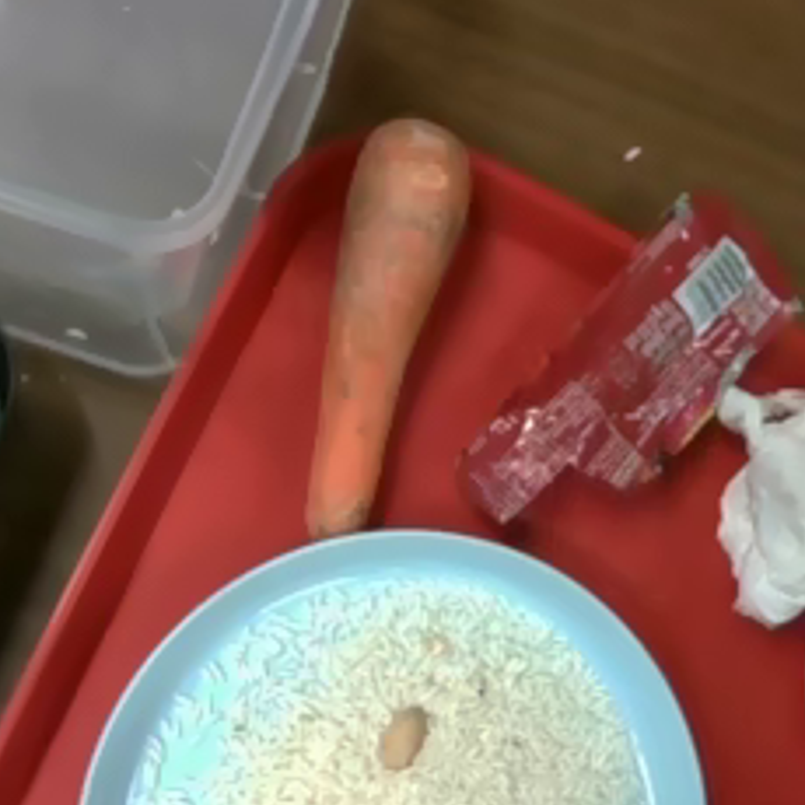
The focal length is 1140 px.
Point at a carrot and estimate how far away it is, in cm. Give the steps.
Pixel: (407, 190)
Endpoints: (334, 534), (425, 124)
Span in the image = sqrt((425 - 334)^2 + (534 - 124)^2) = 420 px
Real span: about 12.3 cm
Depth = focal length * real span / span in the image = 1140 * 12.3 / 420 = 33.4 cm
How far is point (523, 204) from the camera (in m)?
0.37
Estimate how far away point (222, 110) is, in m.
0.36
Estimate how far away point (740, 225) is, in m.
0.38
